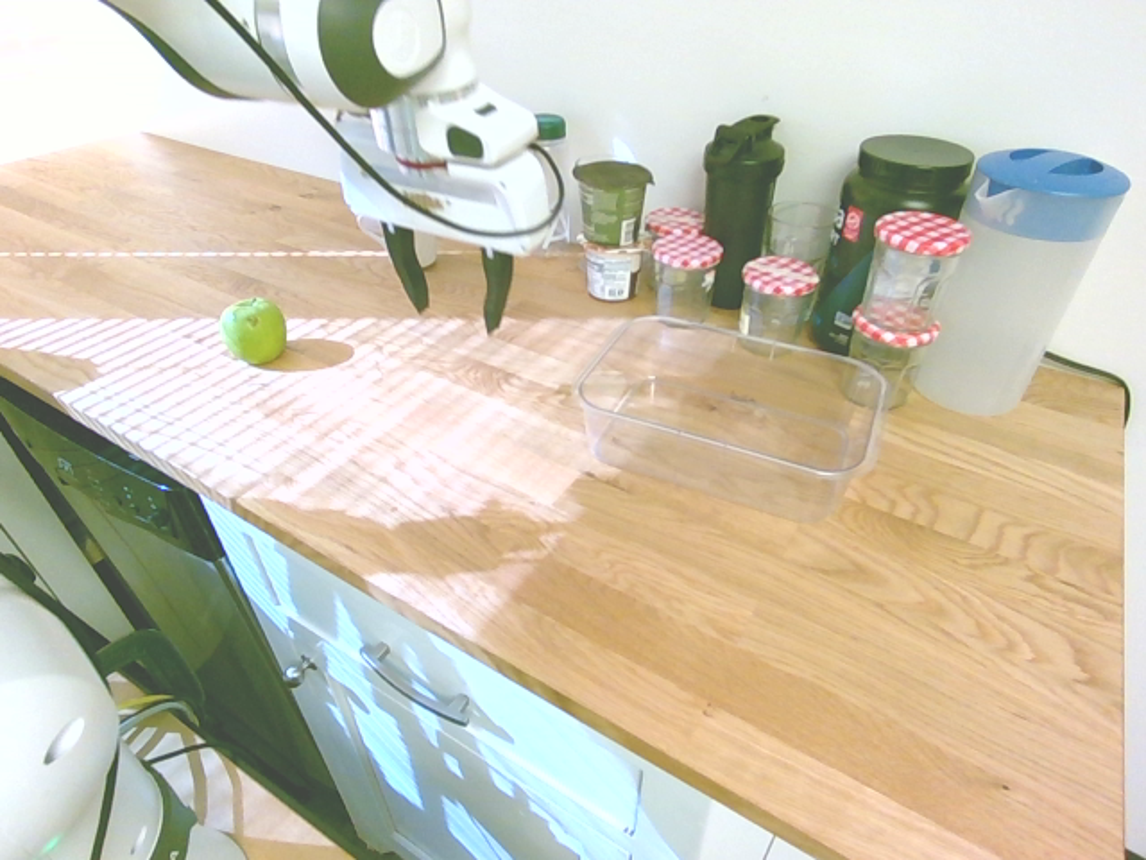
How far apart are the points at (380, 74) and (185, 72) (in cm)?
14.5
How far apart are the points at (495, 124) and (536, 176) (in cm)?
5.1
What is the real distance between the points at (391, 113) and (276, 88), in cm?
9.2
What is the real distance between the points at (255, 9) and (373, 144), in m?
0.171
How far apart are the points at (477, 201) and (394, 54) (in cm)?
14.8
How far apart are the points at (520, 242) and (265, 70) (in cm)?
21.1
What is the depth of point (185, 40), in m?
0.437
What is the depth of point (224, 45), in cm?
43.3
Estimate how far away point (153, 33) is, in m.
0.438
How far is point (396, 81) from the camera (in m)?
0.439
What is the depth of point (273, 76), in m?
0.439
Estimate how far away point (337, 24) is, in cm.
40.1
